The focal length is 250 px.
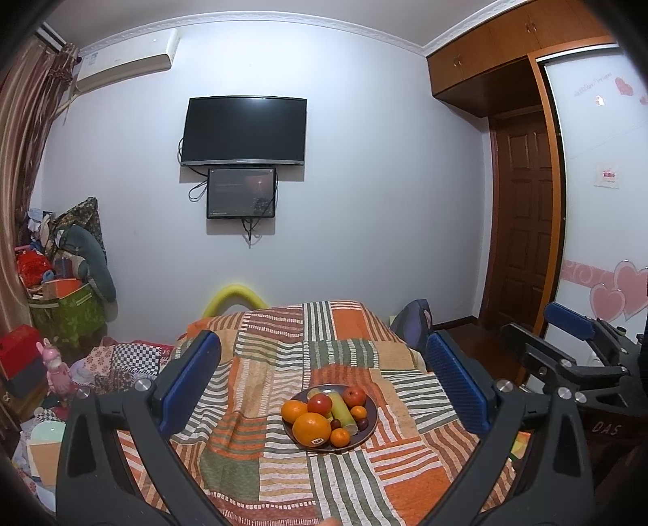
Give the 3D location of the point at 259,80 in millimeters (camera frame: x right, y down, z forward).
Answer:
(-412, -1145, 1236)

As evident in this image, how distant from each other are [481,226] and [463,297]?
679 millimetres

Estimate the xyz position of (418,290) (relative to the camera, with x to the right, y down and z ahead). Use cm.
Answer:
(73.1, 22.8, 184.6)

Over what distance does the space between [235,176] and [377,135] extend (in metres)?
0.973

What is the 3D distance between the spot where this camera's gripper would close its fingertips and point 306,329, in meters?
0.676

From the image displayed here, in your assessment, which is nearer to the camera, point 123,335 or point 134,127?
point 134,127

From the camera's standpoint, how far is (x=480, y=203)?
6.259 feet

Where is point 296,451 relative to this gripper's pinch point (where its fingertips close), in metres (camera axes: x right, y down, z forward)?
(-0.050, 0.307, 0.217)

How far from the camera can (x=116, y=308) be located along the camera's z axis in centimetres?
121.6

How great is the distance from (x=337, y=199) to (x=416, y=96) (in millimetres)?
1109

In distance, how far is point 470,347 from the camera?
1712 mm

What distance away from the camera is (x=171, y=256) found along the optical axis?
129.5cm

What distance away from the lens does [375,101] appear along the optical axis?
1.469m

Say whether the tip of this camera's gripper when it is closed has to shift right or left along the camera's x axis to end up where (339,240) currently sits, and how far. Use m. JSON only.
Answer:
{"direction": "right", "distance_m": 0.097}

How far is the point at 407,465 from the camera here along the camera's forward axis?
29.9 centimetres

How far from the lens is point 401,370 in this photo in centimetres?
65.0

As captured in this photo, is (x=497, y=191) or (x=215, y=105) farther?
(x=497, y=191)

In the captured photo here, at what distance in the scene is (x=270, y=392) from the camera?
0.526 metres

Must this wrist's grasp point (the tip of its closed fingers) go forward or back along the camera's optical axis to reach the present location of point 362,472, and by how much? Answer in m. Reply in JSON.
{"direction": "forward", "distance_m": 0.161}

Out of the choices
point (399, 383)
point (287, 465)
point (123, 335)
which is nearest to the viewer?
point (287, 465)

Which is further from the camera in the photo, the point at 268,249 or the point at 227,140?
the point at 268,249

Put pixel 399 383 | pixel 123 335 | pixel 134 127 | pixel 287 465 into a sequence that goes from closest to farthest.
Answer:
1. pixel 287 465
2. pixel 399 383
3. pixel 134 127
4. pixel 123 335

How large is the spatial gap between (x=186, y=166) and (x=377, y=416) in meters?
1.450

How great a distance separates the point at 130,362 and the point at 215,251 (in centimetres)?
83.3

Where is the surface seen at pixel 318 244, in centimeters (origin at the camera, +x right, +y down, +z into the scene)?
(-3.6, -10.3, 154.9)

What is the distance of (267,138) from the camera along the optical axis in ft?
4.155

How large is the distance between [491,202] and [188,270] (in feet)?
8.098
